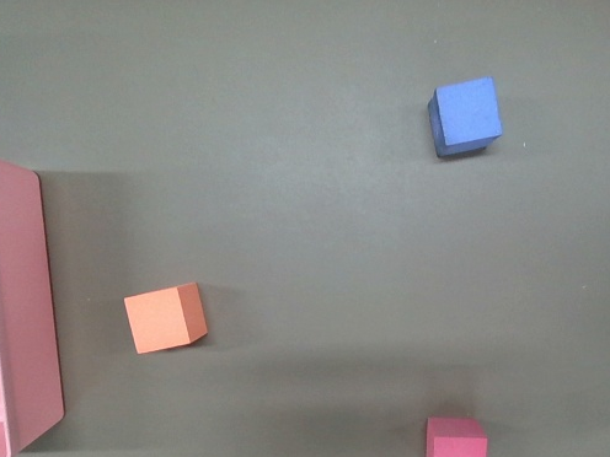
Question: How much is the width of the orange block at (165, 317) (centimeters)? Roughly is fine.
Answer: 8 cm.

